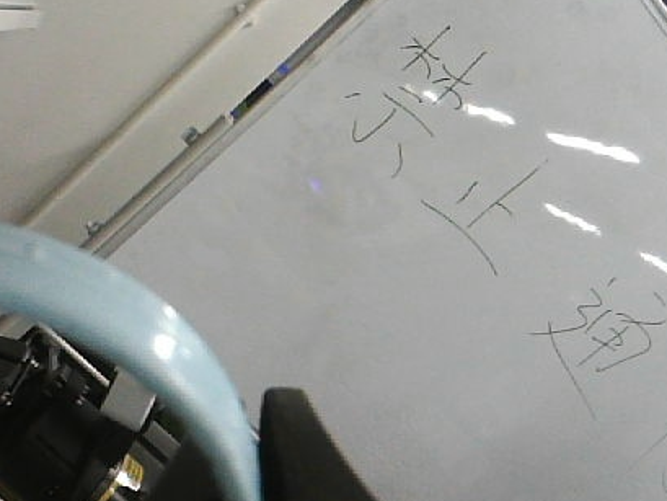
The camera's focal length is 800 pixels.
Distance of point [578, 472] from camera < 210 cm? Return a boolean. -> True
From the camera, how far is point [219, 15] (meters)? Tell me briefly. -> Point [219, 15] appears at a camera distance of 1.382 m.
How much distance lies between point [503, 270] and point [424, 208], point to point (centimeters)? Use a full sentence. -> In the real scene, point [503, 270] and point [424, 208] are separated by 15.2 cm, point to point.
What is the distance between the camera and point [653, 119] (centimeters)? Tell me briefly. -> The distance from the camera to point [653, 119] is 119.9 cm.
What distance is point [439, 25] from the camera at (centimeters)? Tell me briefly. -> Point [439, 25] appears at a camera distance of 114.1 cm.
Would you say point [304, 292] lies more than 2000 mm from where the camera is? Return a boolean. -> False
